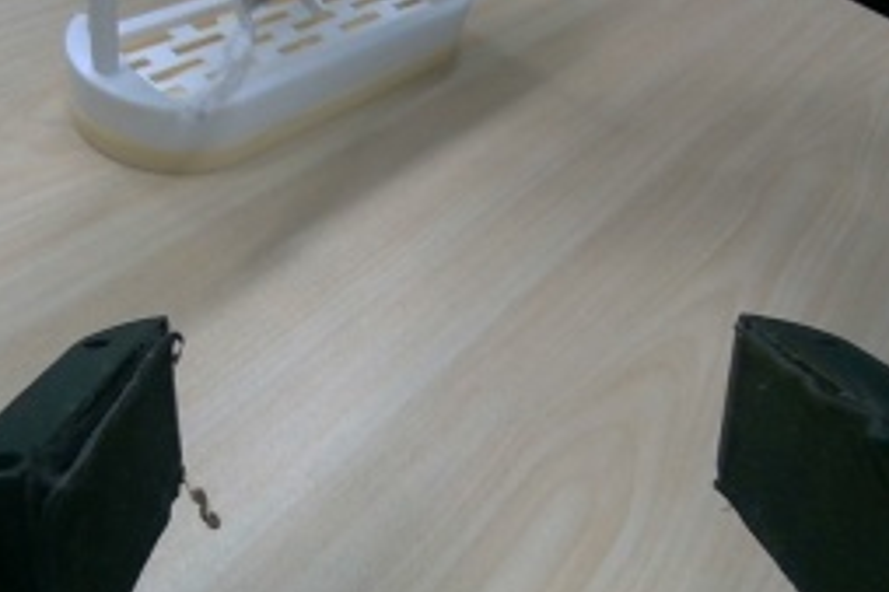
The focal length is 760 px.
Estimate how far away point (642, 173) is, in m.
0.290
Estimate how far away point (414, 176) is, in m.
0.259
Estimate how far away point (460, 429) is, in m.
0.197
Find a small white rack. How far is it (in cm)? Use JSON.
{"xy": [334, 54], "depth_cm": 25.3}
